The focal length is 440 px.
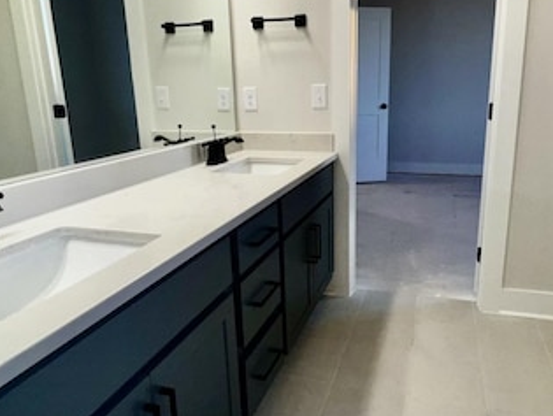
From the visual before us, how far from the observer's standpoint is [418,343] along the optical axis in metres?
1.98

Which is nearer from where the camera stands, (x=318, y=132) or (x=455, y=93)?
(x=318, y=132)

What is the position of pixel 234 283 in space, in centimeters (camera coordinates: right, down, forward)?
(-11, 21, 125)

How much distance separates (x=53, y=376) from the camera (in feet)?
2.31

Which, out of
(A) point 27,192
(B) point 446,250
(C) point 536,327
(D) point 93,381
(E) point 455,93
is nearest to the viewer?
(D) point 93,381

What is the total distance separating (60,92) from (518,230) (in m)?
2.03

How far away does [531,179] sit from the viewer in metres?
1.99

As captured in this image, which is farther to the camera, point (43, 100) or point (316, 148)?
point (316, 148)

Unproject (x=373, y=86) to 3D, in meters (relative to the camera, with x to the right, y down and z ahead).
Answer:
(1.15, -1.41, 4.94)

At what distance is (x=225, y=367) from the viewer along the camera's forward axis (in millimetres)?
1228

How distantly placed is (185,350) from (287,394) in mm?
830

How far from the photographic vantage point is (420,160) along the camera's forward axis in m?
5.45

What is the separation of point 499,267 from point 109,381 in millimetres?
1953

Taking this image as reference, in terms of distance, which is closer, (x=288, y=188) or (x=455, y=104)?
(x=288, y=188)

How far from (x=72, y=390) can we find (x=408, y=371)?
142 centimetres

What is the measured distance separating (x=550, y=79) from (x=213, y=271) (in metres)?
1.74

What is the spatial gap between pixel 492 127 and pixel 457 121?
3429 mm

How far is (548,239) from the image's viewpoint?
203cm

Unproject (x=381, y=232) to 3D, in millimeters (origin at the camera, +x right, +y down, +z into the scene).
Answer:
(872, 195, 3475)

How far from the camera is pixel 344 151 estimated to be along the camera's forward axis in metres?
2.25

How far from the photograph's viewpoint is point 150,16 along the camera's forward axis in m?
1.80

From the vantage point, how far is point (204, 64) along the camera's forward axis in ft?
6.99

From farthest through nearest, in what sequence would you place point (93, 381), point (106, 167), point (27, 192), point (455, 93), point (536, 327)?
point (455, 93) → point (536, 327) → point (106, 167) → point (27, 192) → point (93, 381)
